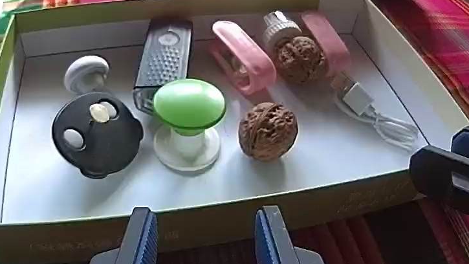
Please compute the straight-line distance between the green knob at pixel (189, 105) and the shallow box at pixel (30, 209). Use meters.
0.087
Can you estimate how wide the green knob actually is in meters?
0.032
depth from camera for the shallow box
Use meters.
0.166
